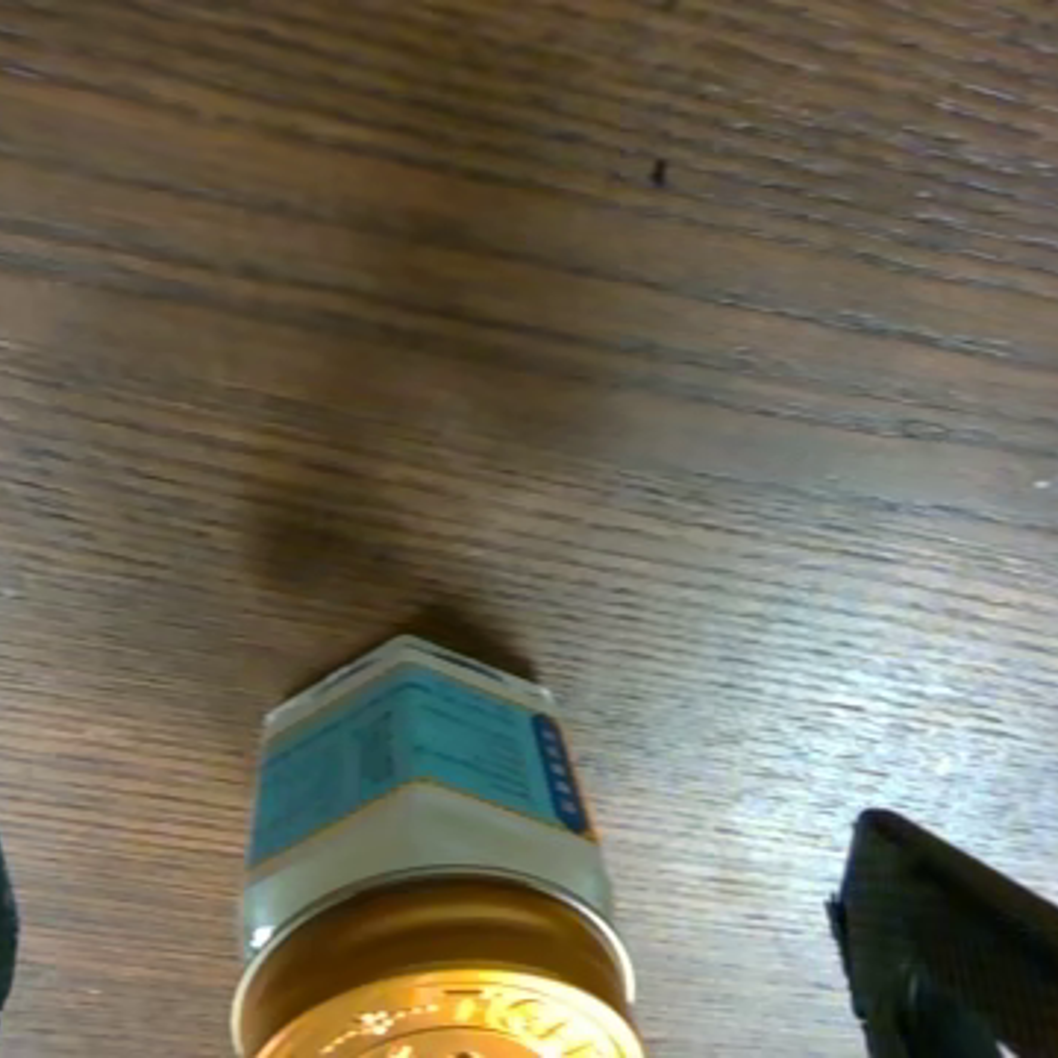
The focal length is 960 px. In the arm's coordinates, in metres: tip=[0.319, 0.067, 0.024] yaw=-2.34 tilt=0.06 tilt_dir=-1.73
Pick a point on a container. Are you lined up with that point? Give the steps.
Container: pixel (436, 950)
Going straight down, the gripper lands at: (426, 868)
Gap right in the picture ≈ 0.001 m
Gap up in the picture ≈ 0.002 m
Picture right, in the arm's axes = (cos(yaw), sin(yaw)) = (cos(-2.34), sin(-2.34)) = (-0.696, -0.718)
Picture up, in the arm's axes = (-sin(yaw), cos(yaw)) = (0.718, -0.696)
Move = gap right · picture right + gap up · picture up = 0.001 · (-0.696, -0.718) + 0.002 · (0.718, -0.696) = (0.001, -0.002) m
Goal = tip + move = (0.319, 0.067) + (0.001, -0.002) = (0.320, 0.065) m
Distance to move = √(0.001² + (-0.002)²) = 0.002 m
Lined up (within 0.02 m)? 0.002 < 0.02, so yes
